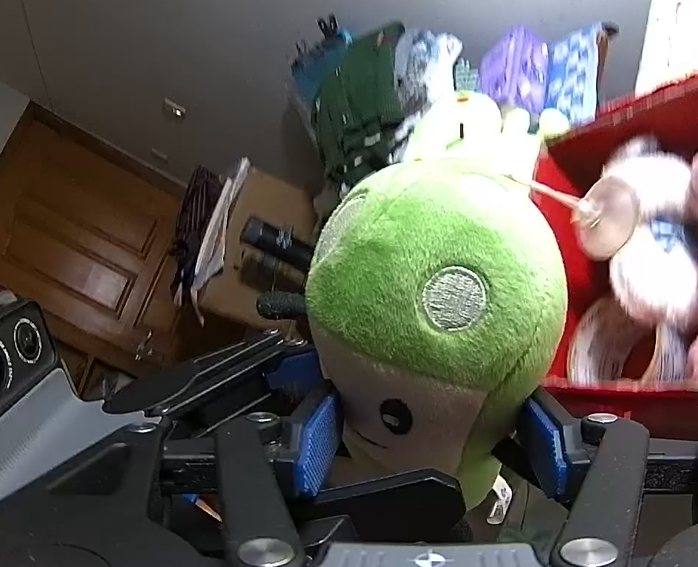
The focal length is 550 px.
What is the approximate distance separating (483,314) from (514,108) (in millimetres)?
590

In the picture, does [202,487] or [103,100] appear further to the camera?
[103,100]

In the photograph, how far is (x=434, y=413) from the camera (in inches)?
4.49

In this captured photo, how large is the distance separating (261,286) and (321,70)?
1.696 feet

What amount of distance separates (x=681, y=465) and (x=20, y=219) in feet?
9.059

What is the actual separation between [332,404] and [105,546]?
0.068 m

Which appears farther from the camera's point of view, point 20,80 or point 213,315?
point 20,80

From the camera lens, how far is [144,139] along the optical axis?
7.055 feet

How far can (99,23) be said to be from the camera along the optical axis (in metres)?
1.342

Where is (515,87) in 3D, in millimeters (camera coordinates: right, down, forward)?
(205, -248, 640)

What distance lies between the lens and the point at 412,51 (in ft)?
2.537

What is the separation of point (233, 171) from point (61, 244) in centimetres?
146.0

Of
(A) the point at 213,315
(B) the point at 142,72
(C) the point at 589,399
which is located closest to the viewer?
(C) the point at 589,399

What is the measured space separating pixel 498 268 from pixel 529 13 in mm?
825

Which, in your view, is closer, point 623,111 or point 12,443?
point 12,443

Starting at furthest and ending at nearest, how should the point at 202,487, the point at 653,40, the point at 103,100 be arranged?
the point at 103,100
the point at 653,40
the point at 202,487

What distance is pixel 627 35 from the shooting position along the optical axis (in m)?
0.697

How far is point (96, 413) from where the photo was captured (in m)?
0.210

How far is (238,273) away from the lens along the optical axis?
4.199 feet

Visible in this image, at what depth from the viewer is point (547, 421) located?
102 millimetres

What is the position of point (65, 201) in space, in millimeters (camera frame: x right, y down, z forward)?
(-1381, -369, 2387)

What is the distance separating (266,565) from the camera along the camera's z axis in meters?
0.058

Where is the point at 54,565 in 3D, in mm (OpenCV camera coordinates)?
(-37, 34, 53)
